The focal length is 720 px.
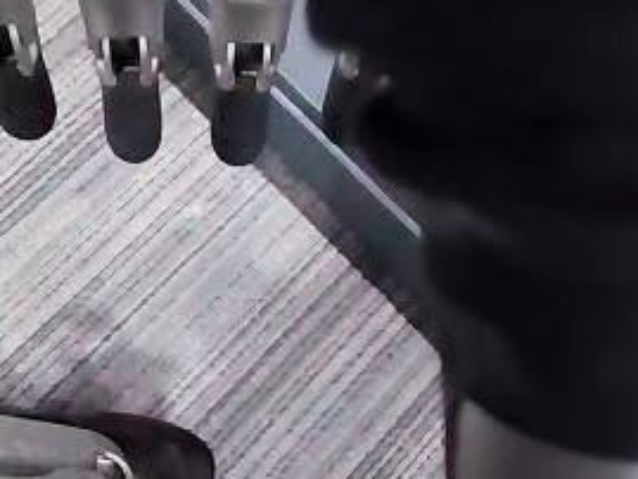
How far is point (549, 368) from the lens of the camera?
7.5cm

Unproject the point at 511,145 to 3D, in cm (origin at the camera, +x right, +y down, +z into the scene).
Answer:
(1.6, -0.8, 6.6)

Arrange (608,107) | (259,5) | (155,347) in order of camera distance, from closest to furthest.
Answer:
(608,107) → (259,5) → (155,347)

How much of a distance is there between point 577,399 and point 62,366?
0.503 metres

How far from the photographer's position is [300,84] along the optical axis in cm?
48.6

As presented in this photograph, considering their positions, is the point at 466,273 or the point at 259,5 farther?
the point at 259,5

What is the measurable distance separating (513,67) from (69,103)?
1.867ft

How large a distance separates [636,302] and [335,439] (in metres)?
0.517

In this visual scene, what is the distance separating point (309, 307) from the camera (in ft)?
1.923

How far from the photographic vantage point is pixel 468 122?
0.068 metres

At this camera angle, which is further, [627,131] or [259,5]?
[259,5]

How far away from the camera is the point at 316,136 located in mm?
488

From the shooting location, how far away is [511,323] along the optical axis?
0.244 ft

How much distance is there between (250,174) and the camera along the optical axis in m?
0.604

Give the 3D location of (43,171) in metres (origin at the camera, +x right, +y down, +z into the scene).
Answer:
(-0.220, -0.055, 0.558)

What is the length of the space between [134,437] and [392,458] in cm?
20.6

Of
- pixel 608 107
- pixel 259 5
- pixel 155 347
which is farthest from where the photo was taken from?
pixel 155 347

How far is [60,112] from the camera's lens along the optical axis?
0.575m

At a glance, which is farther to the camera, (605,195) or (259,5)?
(259,5)

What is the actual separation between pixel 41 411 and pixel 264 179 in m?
0.260

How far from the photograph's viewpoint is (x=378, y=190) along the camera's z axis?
0.483 m

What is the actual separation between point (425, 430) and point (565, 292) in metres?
0.539

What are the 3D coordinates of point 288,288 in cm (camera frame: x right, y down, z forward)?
(-2.5, 4.0, 58.6)
